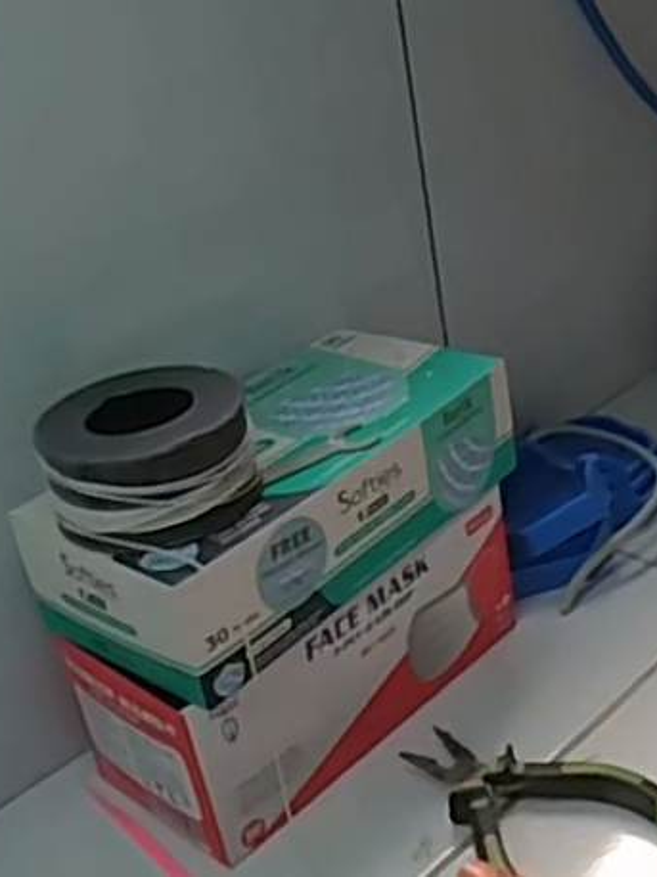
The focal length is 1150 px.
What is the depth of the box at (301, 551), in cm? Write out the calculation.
Edges: (45, 625), (506, 369)
True span ~ 24.1 cm
Apparent span = sqrt((506 - 45)**2 + (625 - 369)**2) = 527 px
Distance = focal length * true span / apparent span = 1150 * 24.1 / 527 = 52.6 cm
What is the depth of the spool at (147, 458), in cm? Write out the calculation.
Edges: (38, 456), (256, 458)
True span ~ 8.9 cm
Apparent span = sqrt((256 - 38)**2 + (458 - 456)**2) = 218 px
Distance = focal length * true span / apparent span = 1150 * 8.9 / 218 = 46.9 cm
